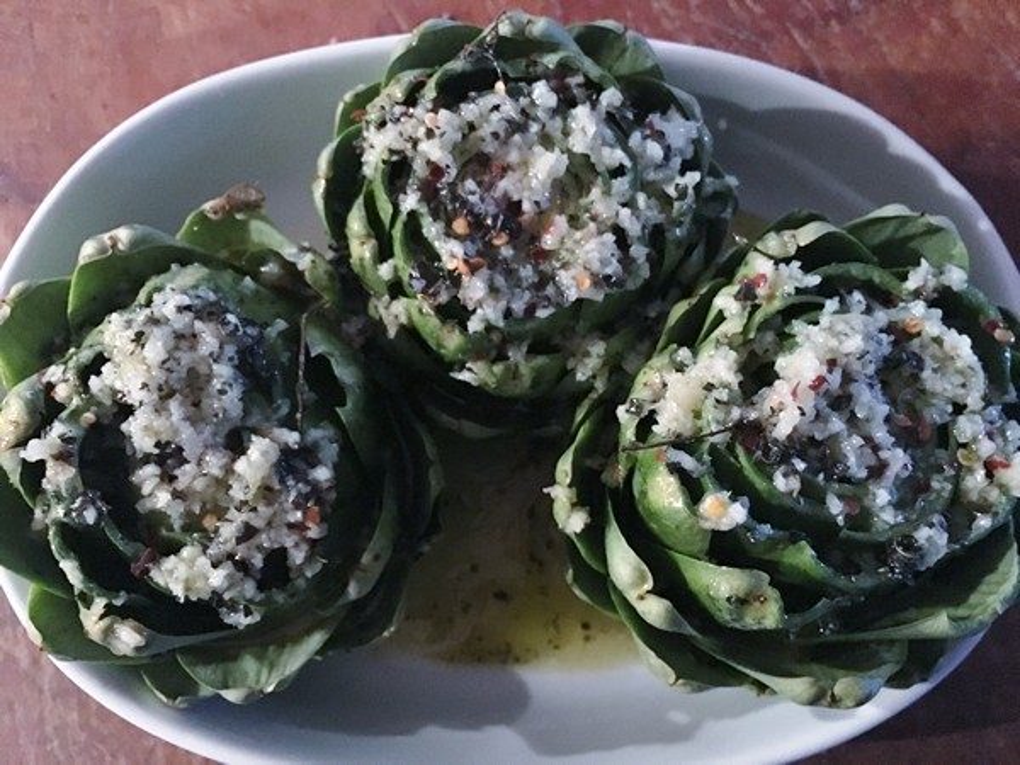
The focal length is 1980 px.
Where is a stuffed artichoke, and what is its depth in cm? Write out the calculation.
Pixel: (519, 209)
Endpoints: (430, 413), (600, 22)
Size in pixels = sqrt((600 - 430)^2 + (413 - 22)^2) = 426 px
Physical size: about 10.0 cm
Distance = focal length * physical size / size in pixels = 1980 * 10.0 / 426 = 46.5 cm
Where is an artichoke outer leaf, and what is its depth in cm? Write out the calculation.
Pixel: (952, 595)
Endpoints: (820, 641), (1019, 558)
Size in pixels = sqrt((1019 - 820)^2 + (641 - 558)^2) = 216 px
Physical size: about 5.0 cm
Distance = focal length * physical size / size in pixels = 1980 * 5.0 / 216 = 45.8 cm
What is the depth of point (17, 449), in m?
0.45
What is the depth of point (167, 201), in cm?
52.6
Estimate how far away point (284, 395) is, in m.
0.46
